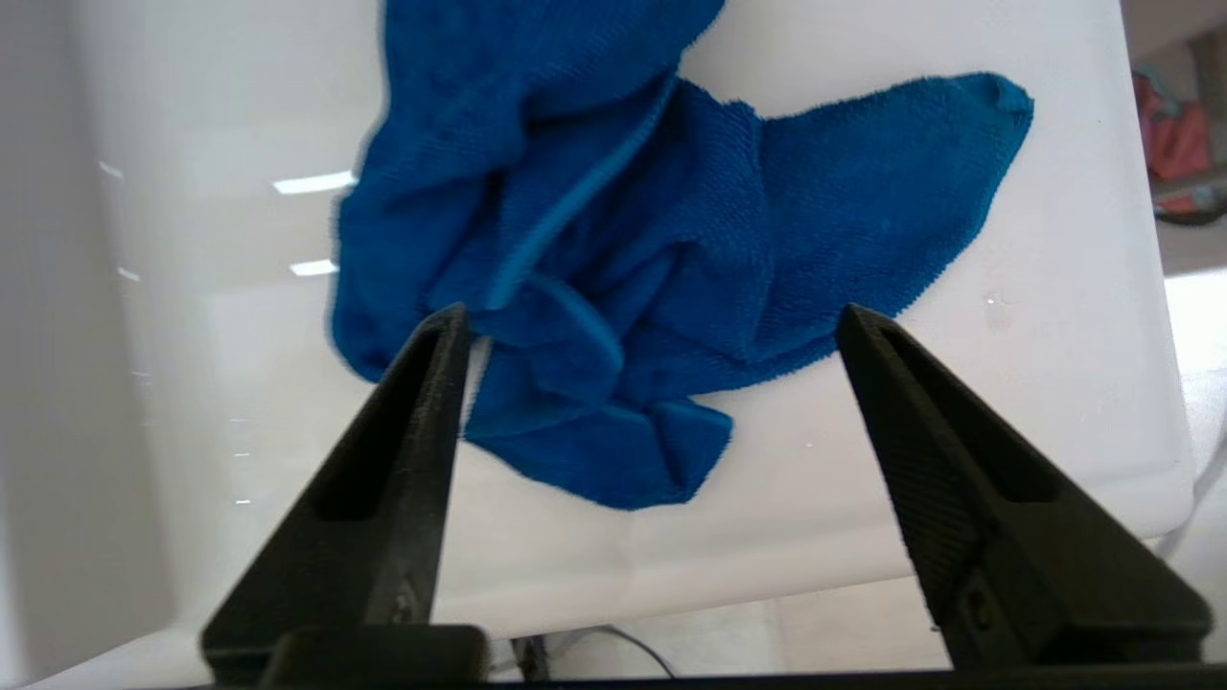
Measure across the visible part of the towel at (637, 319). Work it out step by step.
True size ≈ 14.0 cm
Endpoints: (589, 498), (701, 88)
Apparent size = √((701 − 589)² + (498 − 88)²) = 425 px
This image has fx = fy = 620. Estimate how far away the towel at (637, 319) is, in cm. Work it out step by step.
Distance from the camera = focal length × true size ÷ apparent size = 620 × 14.0 ÷ 425 = 20.4 cm
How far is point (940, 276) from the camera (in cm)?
22.3
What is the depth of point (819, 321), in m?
0.207
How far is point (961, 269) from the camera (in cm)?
22.2
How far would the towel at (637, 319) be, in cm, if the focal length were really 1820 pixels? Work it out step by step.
Distance from the camera = focal length × true size ÷ apparent size = 1820 × 14.0 ÷ 425 = 60.0 cm
